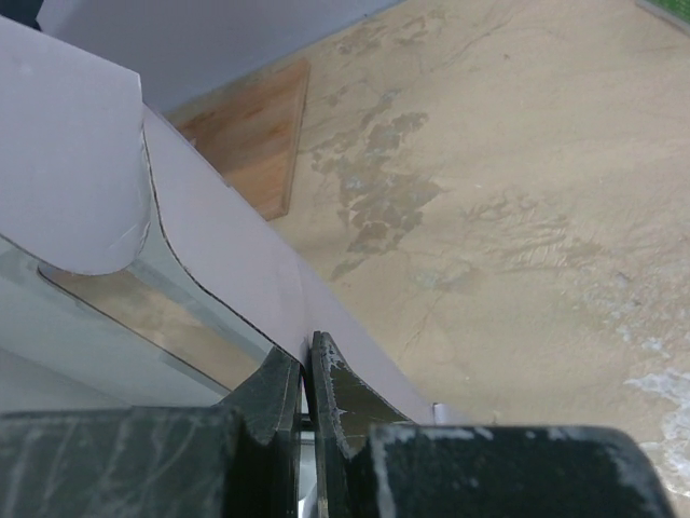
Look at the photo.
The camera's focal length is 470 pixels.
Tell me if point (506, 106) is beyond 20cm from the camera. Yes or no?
yes
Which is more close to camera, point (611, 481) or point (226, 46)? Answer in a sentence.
Comparing point (611, 481) with point (226, 46), the nearer to the camera is point (611, 481).
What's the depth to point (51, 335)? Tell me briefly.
The depth at point (51, 335) is 24.4cm.
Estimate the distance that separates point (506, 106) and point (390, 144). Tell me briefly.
Straight-line distance, point (506, 106) to point (390, 144): 10.2cm.
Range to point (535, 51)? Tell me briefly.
The camera is separated from point (535, 51) by 39.3cm.
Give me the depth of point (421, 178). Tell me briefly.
The distance from the camera to point (421, 178) is 39.7cm.
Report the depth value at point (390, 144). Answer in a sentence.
From where the picture was taken, point (390, 144) is about 43.5cm away.
